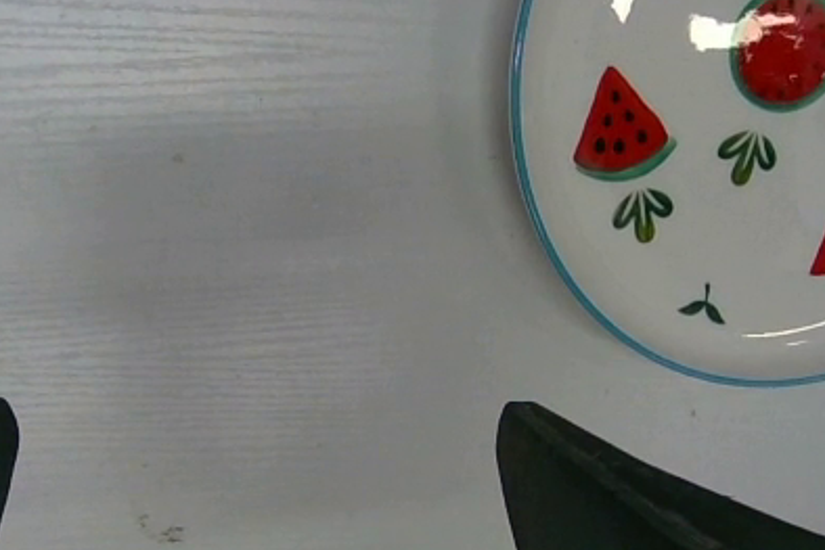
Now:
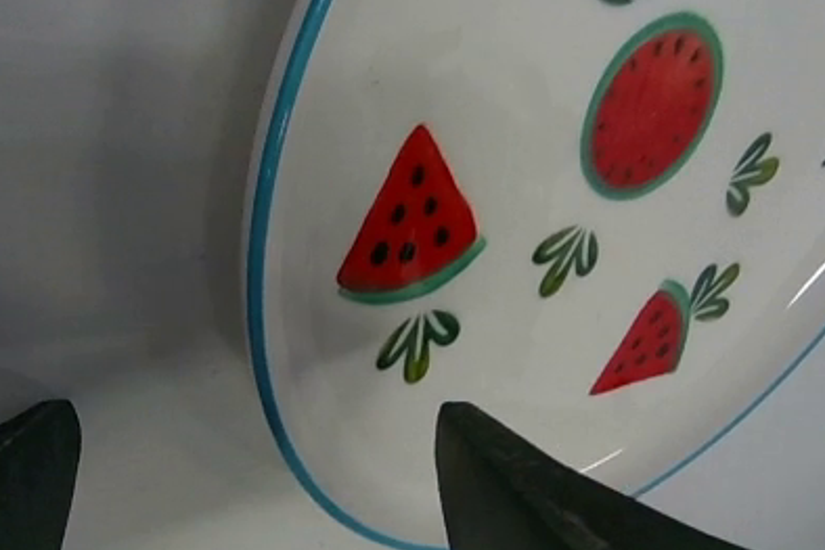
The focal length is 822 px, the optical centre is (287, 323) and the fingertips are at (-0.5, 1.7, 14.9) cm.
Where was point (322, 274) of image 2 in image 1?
[564, 155]
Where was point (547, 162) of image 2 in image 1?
[709, 86]
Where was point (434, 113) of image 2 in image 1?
[617, 59]
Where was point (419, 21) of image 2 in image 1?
[595, 8]
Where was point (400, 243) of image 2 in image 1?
[613, 140]
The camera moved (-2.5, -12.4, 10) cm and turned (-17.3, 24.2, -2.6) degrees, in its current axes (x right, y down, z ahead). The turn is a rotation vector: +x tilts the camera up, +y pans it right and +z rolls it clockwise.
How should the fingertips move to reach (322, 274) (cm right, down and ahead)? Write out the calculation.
In image 1: (564, 155)
Lens distortion: small
With the camera's turn undone = (564, 155) rotated by (17.3, -24.2, 2.6) degrees = (228, -109)
Parallax in y = -109 - 274 = -383 px
Pixels from centre = -109 - 323 = -432 px
Depth = (focal length × move down - pixels from centre × move ahead) / parallax = (822 × (-12.4) - (-432) × 10) / (-383) = (-10192.8 - (-4320)) / (-383) = -5872.8 / (-383) = 15.3 cm
Right of the camera = (x - centre x) × depth / focal length = (322 - 287) × 15.3 / 822 = 0.7 cm
Down from the camera = (y - centre y) × depth / focal length = (274 - 323) × 15.3 / 822 = -0.9 cm
Offset = (right, down, depth) - fingertips = (0.7, -0.9, 15.3) - (-0.5, 1.7, 14.9) = (1.2, -2.6, 0.4) cm
Would closing now pinch that exact spot? no
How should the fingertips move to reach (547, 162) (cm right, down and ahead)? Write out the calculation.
In image 1: (709, 86)
Lens distortion: small
With the camera's turn undone = (709, 86) rotated by (17.3, -24.2, 2.6) degrees = (371, -157)
Parallax in y = -157 - 162 = -319 px
Pixels from centre = -157 - 323 = -480 px
Depth = (focal length × move down - pixels from centre × move ahead) / parallax = (822 × (-12.4) - (-480) × 10) / (-319) = (-10192.8 - (-4800)) / (-319) = -5392.8 / (-319) = 16.9 cm
Right of the camera = (x - centre x) × depth / focal length = (547 - 287) × 16.9 / 822 = 5.3 cm
Down from the camera = (y - centre y) × depth / focal length = (162 - 323) × 16.9 / 822 = -3.3 cm
Offset = (right, down, depth) - fingertips = (5.3, -3.3, 16.9) - (-0.5, 1.7, 14.9) = (5.8, -5.0, 2.0) cm
Would closing now pinch that exact spot? no
